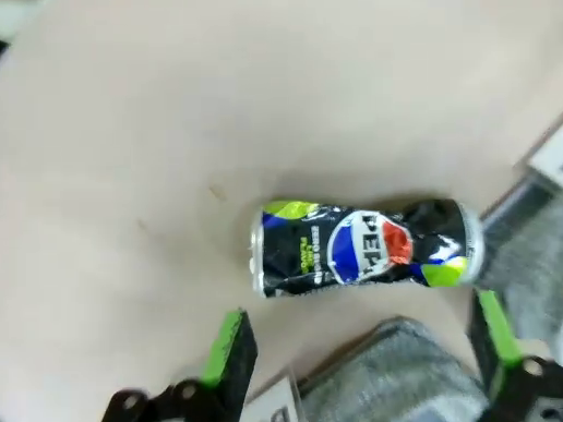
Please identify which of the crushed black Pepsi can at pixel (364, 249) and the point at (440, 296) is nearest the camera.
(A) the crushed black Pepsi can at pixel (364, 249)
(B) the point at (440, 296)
(A) the crushed black Pepsi can at pixel (364, 249)
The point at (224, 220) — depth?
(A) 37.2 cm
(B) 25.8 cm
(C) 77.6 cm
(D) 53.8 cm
(B) 25.8 cm
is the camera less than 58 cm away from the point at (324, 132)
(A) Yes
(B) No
(A) Yes
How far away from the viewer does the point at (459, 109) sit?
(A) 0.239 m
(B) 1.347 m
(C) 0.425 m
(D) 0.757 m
(A) 0.239 m
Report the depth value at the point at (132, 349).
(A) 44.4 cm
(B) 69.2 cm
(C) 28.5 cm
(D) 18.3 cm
(C) 28.5 cm
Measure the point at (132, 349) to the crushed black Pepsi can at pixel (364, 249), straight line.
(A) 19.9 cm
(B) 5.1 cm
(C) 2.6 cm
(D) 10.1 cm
(A) 19.9 cm
